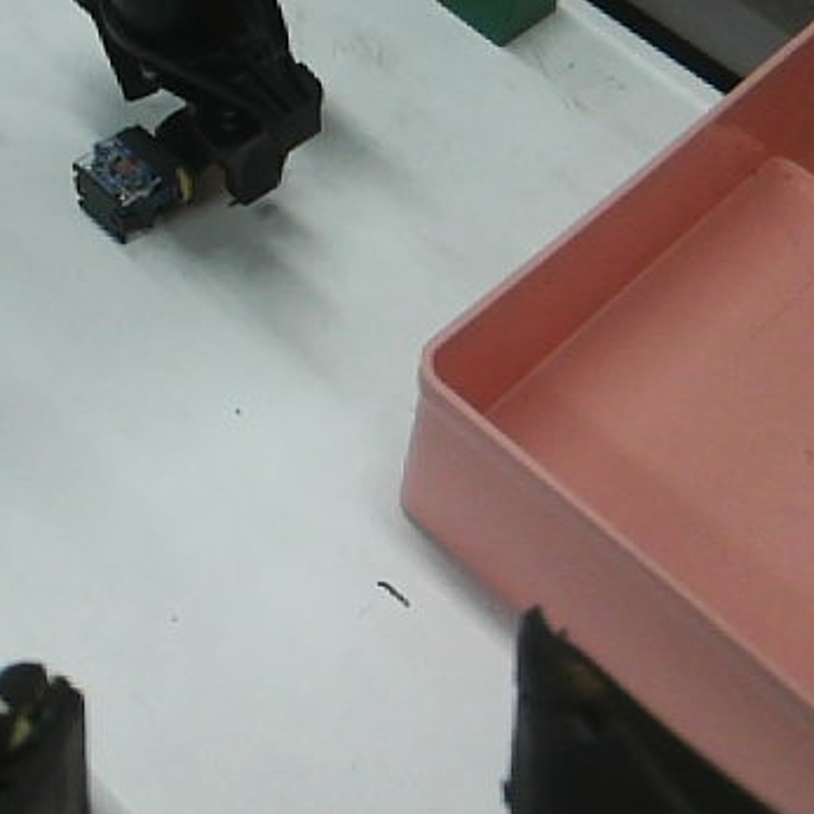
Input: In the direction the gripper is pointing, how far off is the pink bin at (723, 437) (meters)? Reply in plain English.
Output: Ignoring sideways offset, the pink bin at (723, 437) is ahead of the fingertips along the approach axis by 0.370 m.
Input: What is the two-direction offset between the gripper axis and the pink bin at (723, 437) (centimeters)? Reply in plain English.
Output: In the end effector's frame, pointing the fingers straight at the pink bin at (723, 437) calls for a shift of 19.0 cm to the right and 11.0 cm down.
